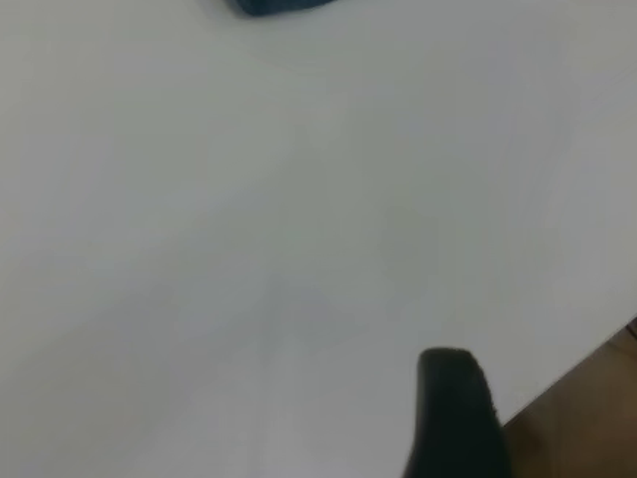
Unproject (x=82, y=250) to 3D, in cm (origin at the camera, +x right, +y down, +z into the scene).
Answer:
(-11.9, 0.6, 45.2)

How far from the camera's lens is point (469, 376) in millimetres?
117

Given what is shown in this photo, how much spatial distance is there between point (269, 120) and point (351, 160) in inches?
1.96

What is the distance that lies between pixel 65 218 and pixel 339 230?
0.462ft

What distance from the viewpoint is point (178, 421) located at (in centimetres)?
42.6

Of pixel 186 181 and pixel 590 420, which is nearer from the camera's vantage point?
pixel 186 181

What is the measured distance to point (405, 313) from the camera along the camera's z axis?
450 mm

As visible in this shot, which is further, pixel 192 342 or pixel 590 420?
pixel 590 420

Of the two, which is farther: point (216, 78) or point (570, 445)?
point (570, 445)

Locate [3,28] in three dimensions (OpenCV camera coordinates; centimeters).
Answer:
(-17.5, -11.7, 49.6)

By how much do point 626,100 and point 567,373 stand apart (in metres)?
0.160

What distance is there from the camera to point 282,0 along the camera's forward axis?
0.501m

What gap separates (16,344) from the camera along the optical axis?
432 mm

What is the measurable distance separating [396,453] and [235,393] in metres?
0.081

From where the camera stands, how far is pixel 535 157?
0.485 m

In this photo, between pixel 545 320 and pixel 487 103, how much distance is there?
125 millimetres

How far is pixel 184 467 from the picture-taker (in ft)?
1.376

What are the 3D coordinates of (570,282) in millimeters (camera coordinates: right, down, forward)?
(129, 22, 461)

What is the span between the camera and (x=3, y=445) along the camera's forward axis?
41.3 centimetres

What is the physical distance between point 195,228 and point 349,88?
11.8cm

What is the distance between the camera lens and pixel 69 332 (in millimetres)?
436
